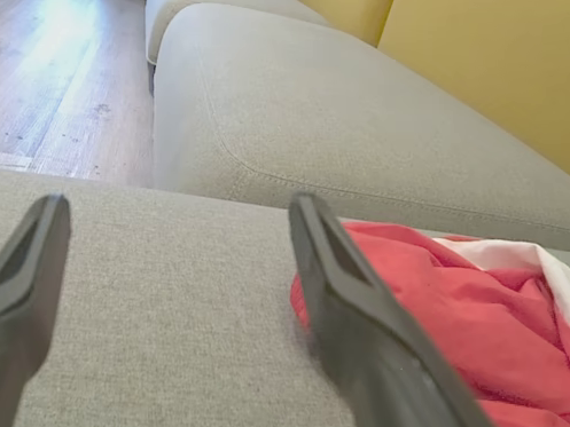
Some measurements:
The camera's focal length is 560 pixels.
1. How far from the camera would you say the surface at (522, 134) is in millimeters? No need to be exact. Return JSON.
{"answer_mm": 1064}
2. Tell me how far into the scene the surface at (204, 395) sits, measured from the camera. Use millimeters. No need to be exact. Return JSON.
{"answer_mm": 241}
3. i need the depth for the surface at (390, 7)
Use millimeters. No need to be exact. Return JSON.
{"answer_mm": 1705}
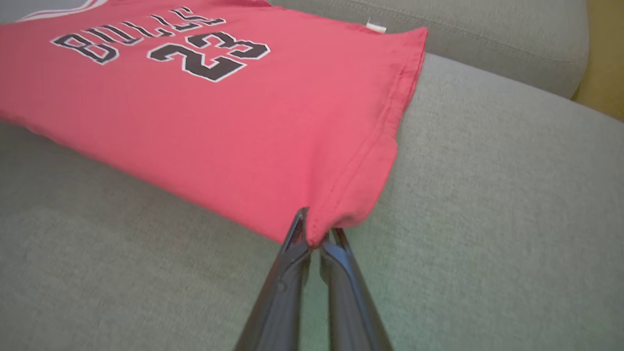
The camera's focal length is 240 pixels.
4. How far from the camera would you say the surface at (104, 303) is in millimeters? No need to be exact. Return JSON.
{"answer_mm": 152}
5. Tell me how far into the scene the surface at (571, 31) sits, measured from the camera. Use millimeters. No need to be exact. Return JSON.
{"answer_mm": 327}
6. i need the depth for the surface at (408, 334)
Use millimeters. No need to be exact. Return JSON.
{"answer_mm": 147}
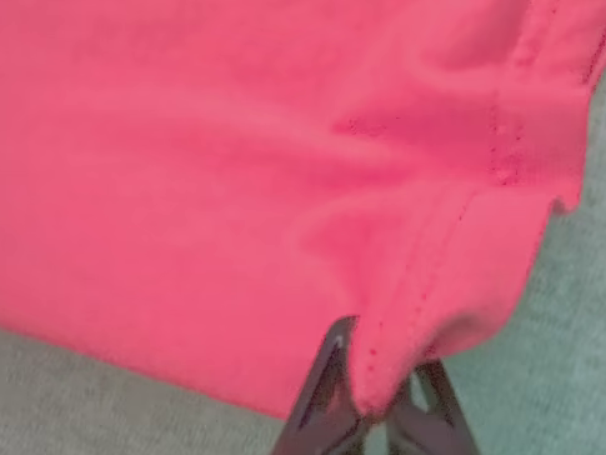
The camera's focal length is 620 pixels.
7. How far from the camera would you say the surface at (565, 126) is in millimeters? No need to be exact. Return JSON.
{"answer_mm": 127}
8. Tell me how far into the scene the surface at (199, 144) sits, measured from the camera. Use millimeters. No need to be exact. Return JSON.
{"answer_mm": 148}
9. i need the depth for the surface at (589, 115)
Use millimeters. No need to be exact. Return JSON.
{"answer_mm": 127}
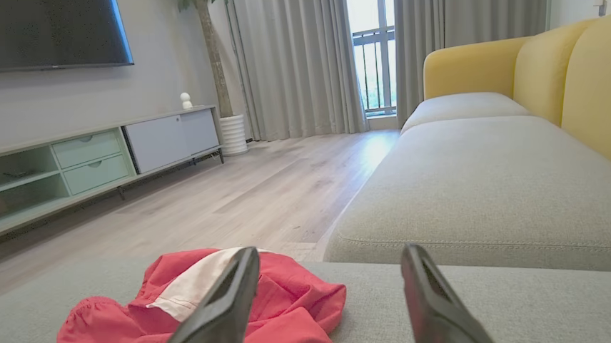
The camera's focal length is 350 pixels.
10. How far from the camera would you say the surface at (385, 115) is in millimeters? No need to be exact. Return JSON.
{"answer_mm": 3753}
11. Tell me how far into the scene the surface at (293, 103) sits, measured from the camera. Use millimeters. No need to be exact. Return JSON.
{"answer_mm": 3980}
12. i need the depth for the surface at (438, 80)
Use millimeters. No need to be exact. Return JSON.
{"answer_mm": 2598}
